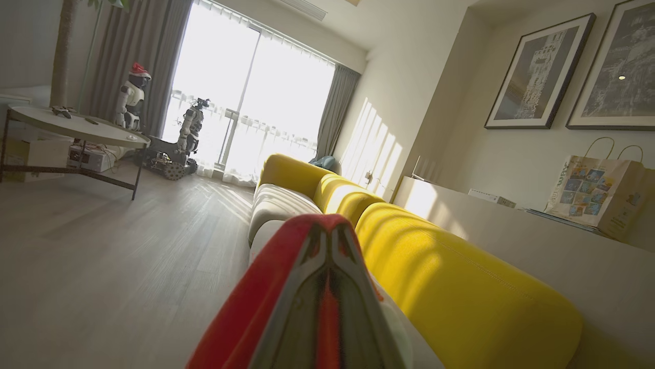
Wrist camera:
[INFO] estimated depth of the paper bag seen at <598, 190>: 94 centimetres
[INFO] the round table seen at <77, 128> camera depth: 158 centimetres
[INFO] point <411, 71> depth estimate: 251 centimetres
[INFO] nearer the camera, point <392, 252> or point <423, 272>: Point <423, 272>
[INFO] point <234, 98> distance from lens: 358 centimetres
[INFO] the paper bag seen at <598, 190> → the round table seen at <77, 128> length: 273 centimetres
